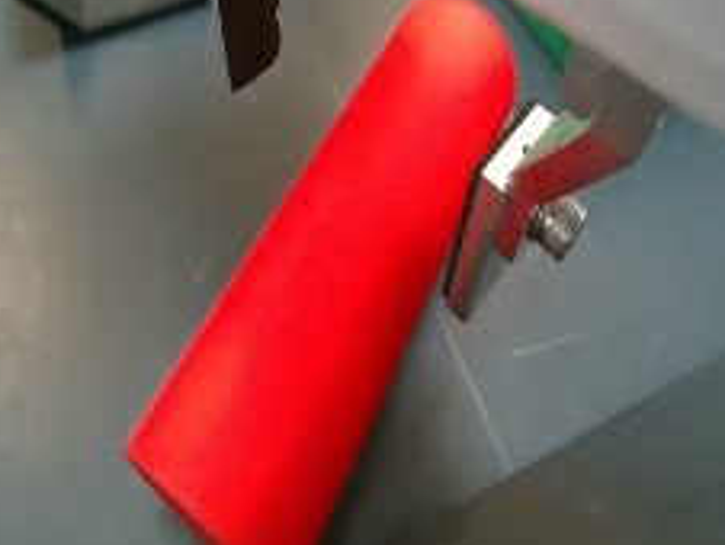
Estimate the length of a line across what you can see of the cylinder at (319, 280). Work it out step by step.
Real size ≈ 4.6 cm
Endpoints: (255, 251), (412, 323)
Size in pixels = √((412 − 255)² + (323 − 251)²) = 173 px
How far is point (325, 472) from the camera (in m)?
0.118
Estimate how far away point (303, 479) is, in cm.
11.3
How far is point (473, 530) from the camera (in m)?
0.132
